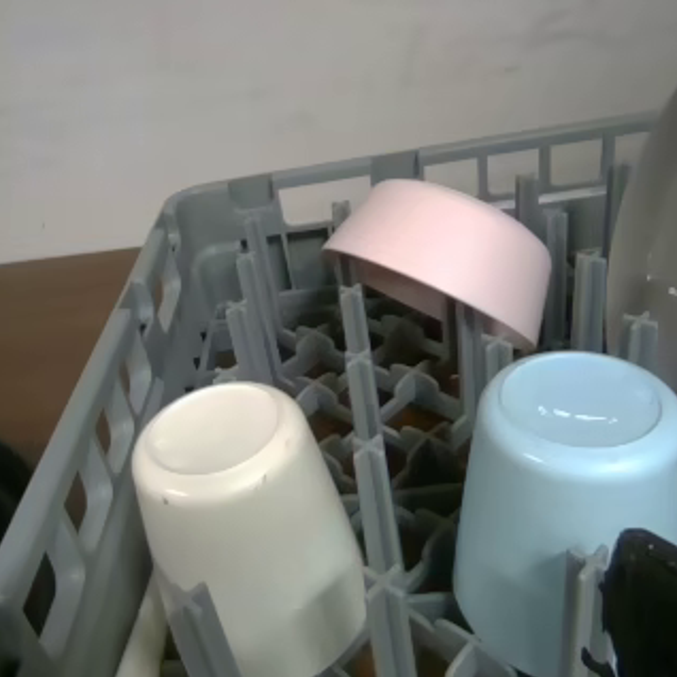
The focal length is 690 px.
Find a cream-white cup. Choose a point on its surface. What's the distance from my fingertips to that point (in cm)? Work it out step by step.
Where the fingertips would meet: pixel (275, 562), depth ≈ 9.5 cm
Cream-white cup: pixel (239, 503), depth ≈ 20.1 cm
Ahead = object depth - fingertip depth = 20.1 - 9.5 = 10.6 cm
Right of the fingertips ≈ -1.1 cm
Down from the fingertips ≈ 2.2 cm
Total distance = √(ahead² + right² + down²) = √(10.6² + (-1.1)² + 2.2²) = 10.9 cm
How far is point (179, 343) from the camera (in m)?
0.396
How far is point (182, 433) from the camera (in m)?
0.218
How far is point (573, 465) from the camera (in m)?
0.179
